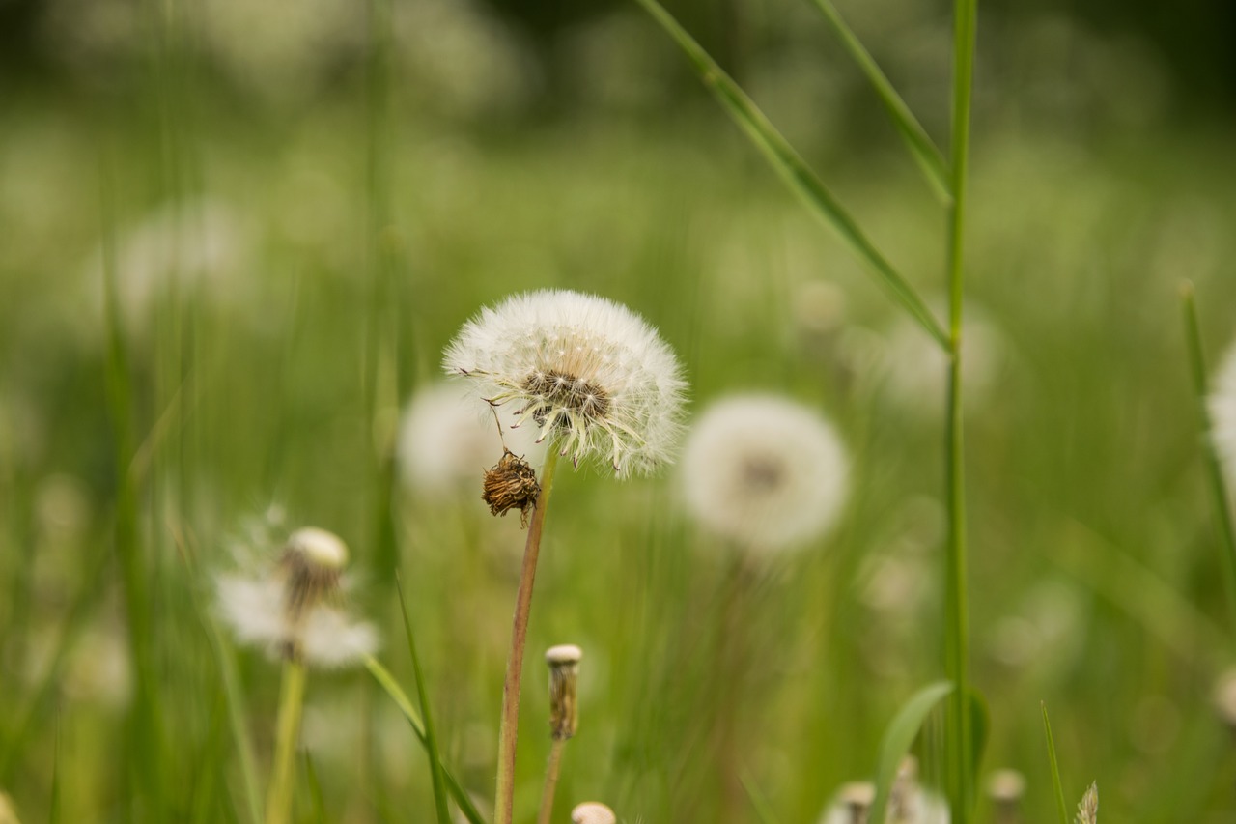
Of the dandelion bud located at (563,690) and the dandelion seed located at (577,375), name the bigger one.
The dandelion seed.
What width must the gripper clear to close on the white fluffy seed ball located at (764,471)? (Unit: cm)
4.6 cm.
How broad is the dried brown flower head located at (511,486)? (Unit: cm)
1.0 cm.
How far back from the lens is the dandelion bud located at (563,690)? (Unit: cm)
28.3 cm.
